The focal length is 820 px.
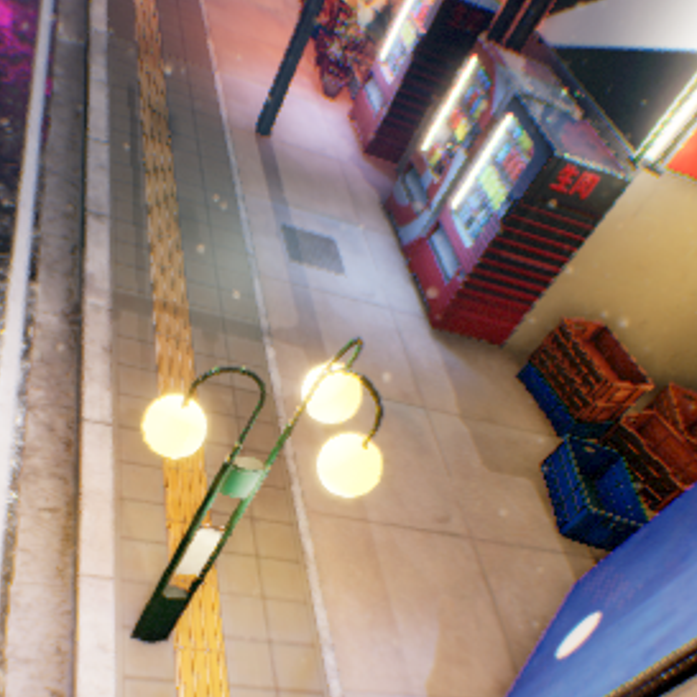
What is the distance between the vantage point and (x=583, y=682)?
4.33 metres

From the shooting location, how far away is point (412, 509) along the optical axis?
6.78 m

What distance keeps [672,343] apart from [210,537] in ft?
23.8

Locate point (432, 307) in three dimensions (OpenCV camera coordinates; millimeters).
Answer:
(830, -350, 9121)

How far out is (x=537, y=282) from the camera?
29.3 ft

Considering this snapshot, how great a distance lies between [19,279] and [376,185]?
546cm

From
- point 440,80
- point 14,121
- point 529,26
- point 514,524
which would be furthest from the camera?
point 440,80

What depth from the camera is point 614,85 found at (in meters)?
8.65

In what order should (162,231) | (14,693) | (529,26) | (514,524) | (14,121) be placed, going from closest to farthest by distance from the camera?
1. (14,693)
2. (514,524)
3. (162,231)
4. (14,121)
5. (529,26)

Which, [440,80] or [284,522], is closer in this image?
[284,522]

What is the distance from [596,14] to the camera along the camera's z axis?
919 centimetres

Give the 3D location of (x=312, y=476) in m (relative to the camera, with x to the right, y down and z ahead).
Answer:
(-0.30, 1.05, 6.52)

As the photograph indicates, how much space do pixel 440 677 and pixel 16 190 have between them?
5972 millimetres

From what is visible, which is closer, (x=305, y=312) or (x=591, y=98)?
(x=305, y=312)

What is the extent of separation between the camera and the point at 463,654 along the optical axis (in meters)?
5.82

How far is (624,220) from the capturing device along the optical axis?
864 cm

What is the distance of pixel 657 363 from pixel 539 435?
2333 mm

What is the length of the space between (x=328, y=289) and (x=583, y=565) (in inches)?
145

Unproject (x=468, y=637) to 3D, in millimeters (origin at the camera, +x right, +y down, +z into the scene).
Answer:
(879, 2163, 5979)

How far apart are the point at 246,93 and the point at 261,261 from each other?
389 centimetres

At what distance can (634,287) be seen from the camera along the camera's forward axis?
30.3ft

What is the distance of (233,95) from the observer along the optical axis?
1133 centimetres

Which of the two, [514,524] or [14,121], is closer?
[514,524]
